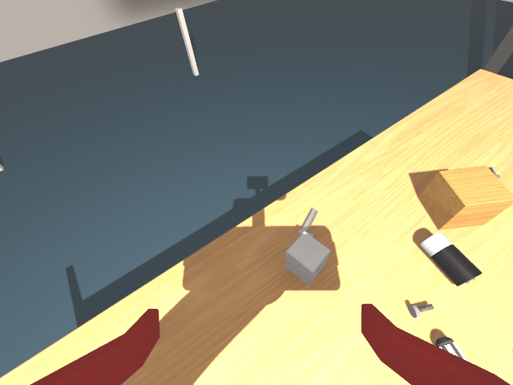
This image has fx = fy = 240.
Q: Fingertips to the hex key at (308, 222): how far? Roughly is fine.
A: 19 cm from the fingertips.
Q: Relative to the TCP, is the battery at (450, 259) off to the right? Yes or no?
A: yes
Q: fingers to the block at (306, 257) how far
Roughly is fine.
A: The gap is 12 cm.
Q: How big a vertical shift, in the end effector's frame, aims the gripper at the block at (465, 197)? Roughly is fine.
A: Should be 5 cm up.
